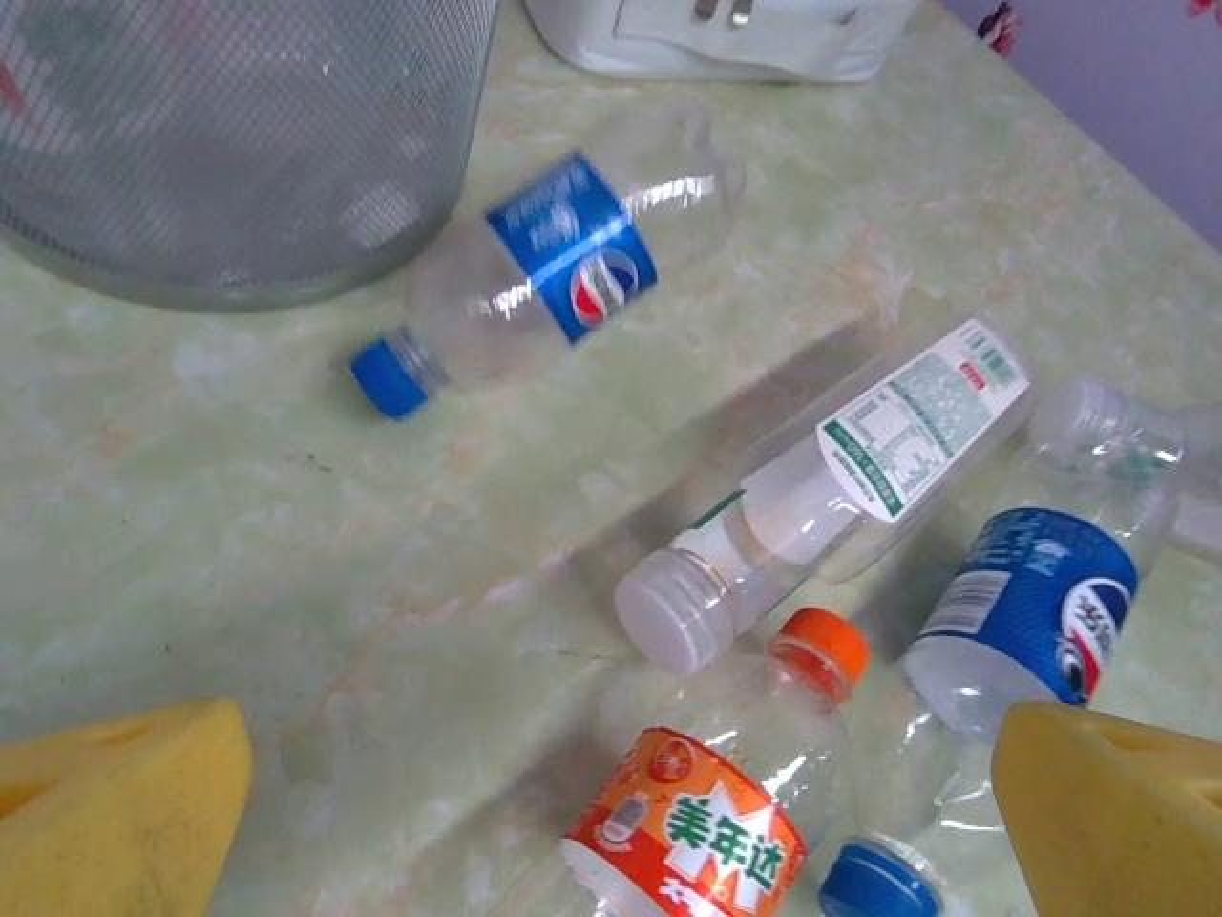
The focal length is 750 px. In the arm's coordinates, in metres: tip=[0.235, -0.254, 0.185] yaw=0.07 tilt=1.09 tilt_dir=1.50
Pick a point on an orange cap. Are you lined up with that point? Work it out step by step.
Orange cap: pixel (821, 629)
Where the gripper would land if lowered straight down: (479, 831)
Offset right in the picture ≈ 0.104 m
Offset up in the picture ≈ 0.061 m
Picture right, in the arm's axes = (cos(yaw), sin(yaw)) = (cos(0.07), sin(0.07)) = (0.998, 0.070)
Picture up, in the arm's axes = (-sin(yaw), cos(yaw)) = (-0.070, 0.998)
Move = offset right × picture right + offset up × picture up = 0.104 × (0.998, 0.070) + 0.061 × (-0.070, 0.998) = (0.100, 0.068) m
Target = tip + move = (0.235, -0.254) + (0.100, 0.068) = (0.335, -0.186) m
Length of the move = √(0.100² + 0.068²) = 0.121 m
Lined up (within 0.02 m)? 0.121 ≥ 0.02, so no
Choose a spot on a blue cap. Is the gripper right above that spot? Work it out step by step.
Blue cap: pixel (871, 883)
Where the gripper would land if lowered straight down: (479, 831)
Offset right in the picture ≈ 0.109 m
Offset up in the picture ≈ -0.014 m
Picture right, in the arm's axes = (cos(yaw), sin(yaw)) = (cos(0.07), sin(0.07)) = (0.998, 0.070)
Picture up, in the arm's axes = (-sin(yaw), cos(yaw)) = (-0.070, 0.998)
Move = offset right × picture right + offset up × picture up = 0.109 × (0.998, 0.070) + (-0.014) × (-0.070, 0.998) = (0.110, -0.006) m
Target = tip + move = (0.235, -0.254) + (0.110, -0.006) = (0.345, -0.260) m
Length of the move = √(0.110² + (-0.006)²) = 0.110 m
Lined up (within 0.02 m)? 0.110 ≥ 0.02, so no
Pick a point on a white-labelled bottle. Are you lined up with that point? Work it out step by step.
White-labelled bottle: pixel (867, 459)
Where the gripper would land if lowered straight down: (479, 831)
Offset right in the picture ≈ 0.117 m
Offset up in the picture ≈ 0.117 m
Picture right, in the arm's axes = (cos(yaw), sin(yaw)) = (cos(0.07), sin(0.07)) = (0.998, 0.070)
Picture up, in the arm's axes = (-sin(yaw), cos(yaw)) = (-0.070, 0.998)
Move = offset right × picture right + offset up × picture up = 0.117 × (0.998, 0.070) + 0.117 × (-0.070, 0.998) = (0.109, 0.125) m
Target = tip + move = (0.235, -0.254) + (0.109, 0.125) = (0.344, -0.129) m
Length of the move = √(0.109² + 0.125²) = 0.166 m
Lined up (within 0.02 m)? 0.166 ≥ 0.02, so no
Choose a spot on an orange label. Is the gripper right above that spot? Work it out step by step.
Orange label: pixel (684, 826)
Where the gripper would land if lowered straight down: (479, 831)
Offset right in the picture ≈ 0.048 m
Offset up in the picture ≈ -0.002 m
Picture right, in the arm's axes = (cos(yaw), sin(yaw)) = (cos(0.07), sin(0.07)) = (0.998, 0.070)
Picture up, in the arm's axes = (-sin(yaw), cos(yaw)) = (-0.070, 0.998)
Move = offset right × picture right + offset up × picture up = 0.048 × (0.998, 0.070) + (-0.002) × (-0.070, 0.998) = (0.048, 0.001) m
Target = tip + move = (0.235, -0.254) + (0.048, 0.001) = (0.283, -0.253) m
Length of the move = √(0.048² + 0.001²) = 0.048 m
Lined up (within 0.02 m)? 0.048 ≥ 0.02, so no
